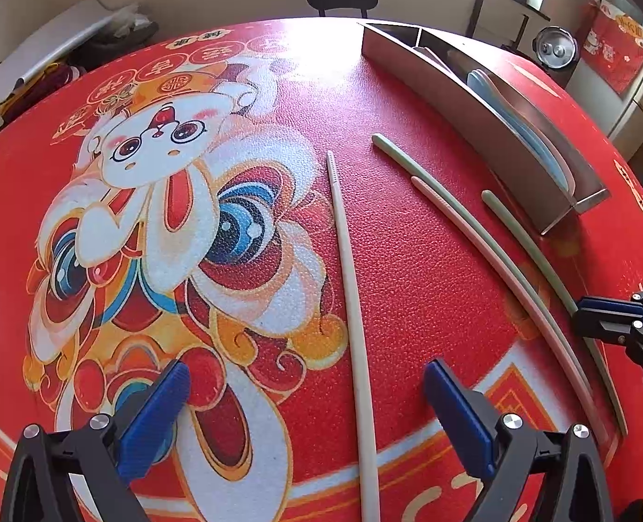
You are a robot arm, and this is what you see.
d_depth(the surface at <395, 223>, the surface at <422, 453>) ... 5.2 centimeters
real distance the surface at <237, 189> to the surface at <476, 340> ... 15.1 centimeters
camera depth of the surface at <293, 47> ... 26.5 centimeters
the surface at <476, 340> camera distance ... 12.1 centimeters
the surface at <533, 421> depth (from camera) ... 10.1 centimeters
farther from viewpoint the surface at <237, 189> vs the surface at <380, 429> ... the surface at <237, 189>
